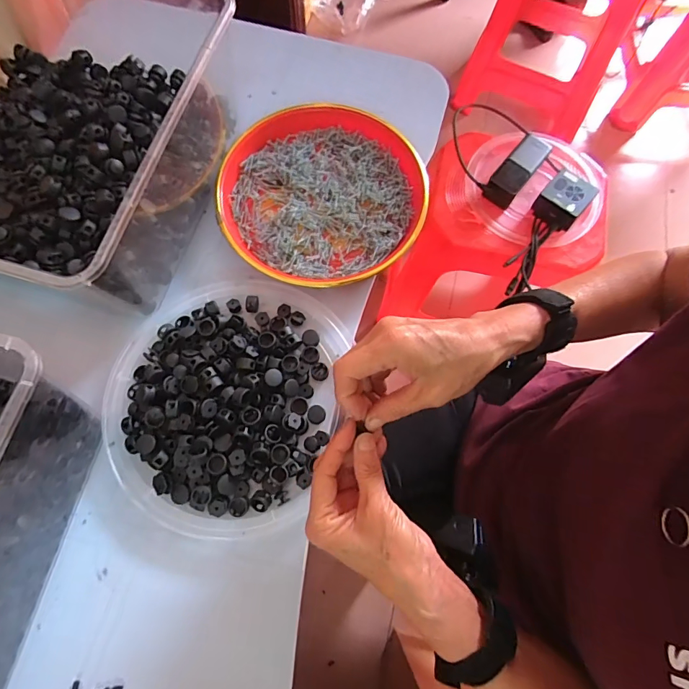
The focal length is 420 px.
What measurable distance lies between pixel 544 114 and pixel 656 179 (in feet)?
1.356

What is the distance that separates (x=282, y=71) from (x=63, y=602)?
59.2 centimetres

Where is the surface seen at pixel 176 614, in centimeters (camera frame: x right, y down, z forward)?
(-13.8, 22.1, 34.4)

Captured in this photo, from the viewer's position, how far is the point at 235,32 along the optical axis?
522mm

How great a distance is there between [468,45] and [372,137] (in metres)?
1.659

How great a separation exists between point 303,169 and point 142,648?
1.544ft

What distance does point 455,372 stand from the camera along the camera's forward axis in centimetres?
28.1

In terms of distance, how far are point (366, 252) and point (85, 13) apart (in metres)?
0.493

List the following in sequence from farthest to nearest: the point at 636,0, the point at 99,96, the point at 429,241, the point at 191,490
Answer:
the point at 636,0, the point at 429,241, the point at 99,96, the point at 191,490

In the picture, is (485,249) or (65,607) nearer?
(65,607)

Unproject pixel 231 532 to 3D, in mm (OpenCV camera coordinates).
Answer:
(-95, 159, 354)

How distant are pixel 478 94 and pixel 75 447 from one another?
1.514m

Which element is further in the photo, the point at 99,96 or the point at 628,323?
the point at 99,96

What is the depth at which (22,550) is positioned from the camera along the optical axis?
30.4 centimetres

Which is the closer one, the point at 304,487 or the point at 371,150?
the point at 304,487

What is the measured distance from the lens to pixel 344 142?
48.2 cm

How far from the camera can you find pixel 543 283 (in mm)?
749

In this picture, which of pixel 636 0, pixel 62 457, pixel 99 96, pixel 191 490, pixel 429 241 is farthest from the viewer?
pixel 636 0

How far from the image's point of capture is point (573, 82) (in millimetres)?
1285

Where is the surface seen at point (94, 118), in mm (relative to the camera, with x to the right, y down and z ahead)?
(-244, -221, 411)

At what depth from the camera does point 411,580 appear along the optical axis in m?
0.270

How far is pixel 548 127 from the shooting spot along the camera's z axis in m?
1.454

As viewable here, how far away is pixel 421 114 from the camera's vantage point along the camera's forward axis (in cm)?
51.3
